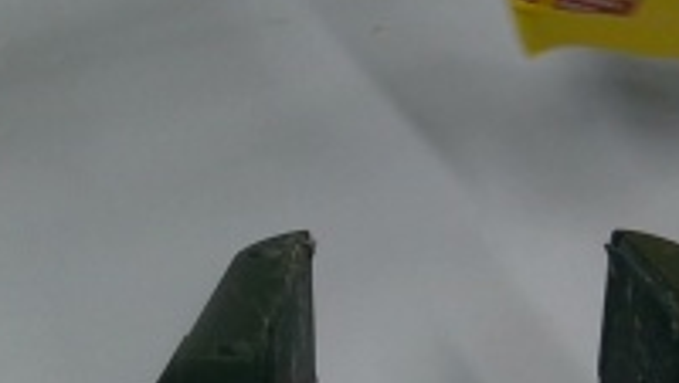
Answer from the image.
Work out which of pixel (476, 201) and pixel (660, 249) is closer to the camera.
pixel (660, 249)
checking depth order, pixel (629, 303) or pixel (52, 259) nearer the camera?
pixel (629, 303)
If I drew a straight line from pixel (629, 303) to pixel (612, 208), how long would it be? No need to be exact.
94mm
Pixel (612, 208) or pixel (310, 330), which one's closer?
pixel (310, 330)
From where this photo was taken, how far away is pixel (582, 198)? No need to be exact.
182mm
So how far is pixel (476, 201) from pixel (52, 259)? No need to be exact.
118mm
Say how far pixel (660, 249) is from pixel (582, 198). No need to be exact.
95mm
